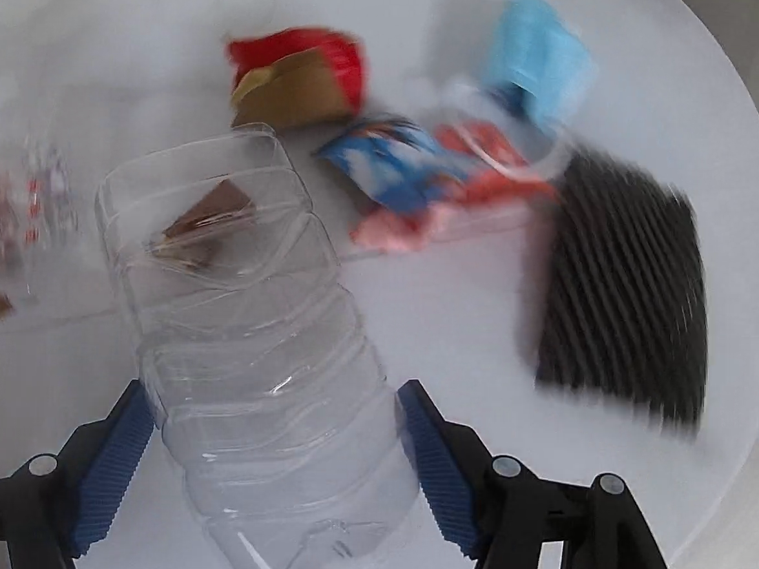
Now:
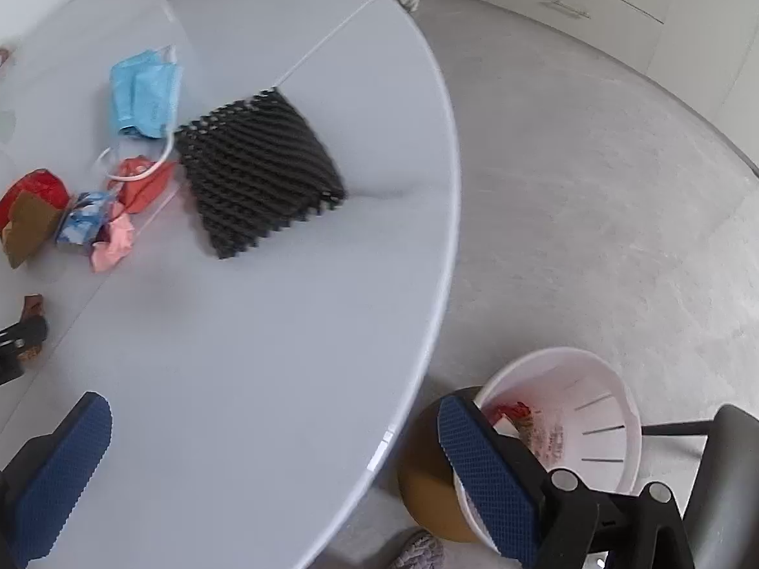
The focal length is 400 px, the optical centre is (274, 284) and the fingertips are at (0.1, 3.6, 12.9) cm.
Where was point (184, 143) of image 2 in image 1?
[578, 177]
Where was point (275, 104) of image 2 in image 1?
[684, 225]
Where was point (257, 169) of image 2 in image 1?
[636, 295]
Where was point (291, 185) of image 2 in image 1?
[657, 358]
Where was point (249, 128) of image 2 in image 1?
[650, 229]
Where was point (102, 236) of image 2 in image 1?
[411, 212]
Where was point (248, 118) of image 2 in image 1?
[654, 213]
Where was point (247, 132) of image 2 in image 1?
[647, 231]
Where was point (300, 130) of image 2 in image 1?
[696, 289]
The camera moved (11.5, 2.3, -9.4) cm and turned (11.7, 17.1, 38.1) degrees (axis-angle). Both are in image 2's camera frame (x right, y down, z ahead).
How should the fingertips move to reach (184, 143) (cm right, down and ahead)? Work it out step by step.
Match in image 1: (578, 177)
Lens distortion: too large to triangulate
Depth by eye ≈ 29.3 cm
Right of the camera ≈ -7.0 cm
Down from the camera ≈ -11.0 cm
From the fingertips = (right, down, depth) - fingertips = (-7.0, -11.0, 29.3) - (0.1, 3.6, 12.9) = (-7.1, -14.6, 16.4) cm
Would the fingertips close on that exact spot? no
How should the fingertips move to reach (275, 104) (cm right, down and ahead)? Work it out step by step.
Match in image 1: (684, 225)
Lens distortion: too large to triangulate
Depth by eye ≈ 28.1 cm
Right of the camera ≈ 0.1 cm
Down from the camera ≈ -13.6 cm
From the fingertips = (right, down, depth) - fingertips = (0.1, -13.6, 28.1) - (0.1, 3.6, 12.9) = (0.0, -17.2, 15.2) cm
Would the fingertips close on that exact spot? no
